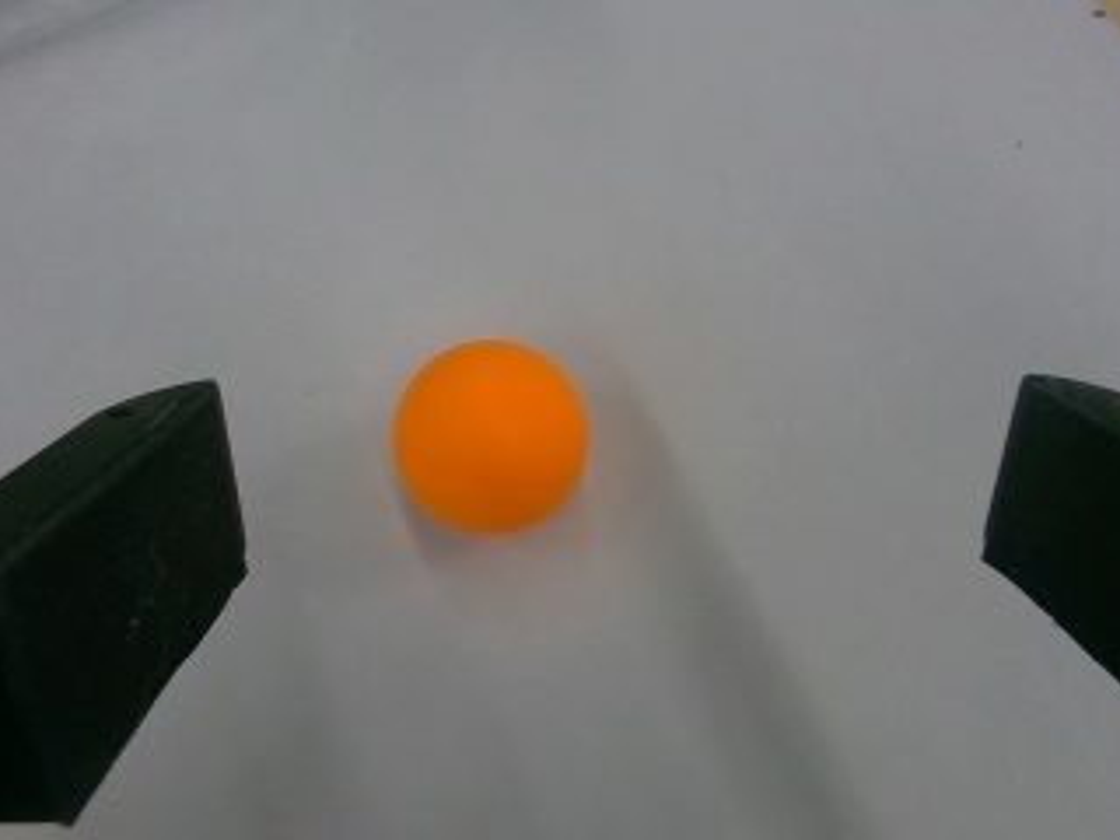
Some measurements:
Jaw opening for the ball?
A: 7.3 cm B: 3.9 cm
B

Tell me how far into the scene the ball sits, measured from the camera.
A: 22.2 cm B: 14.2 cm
B

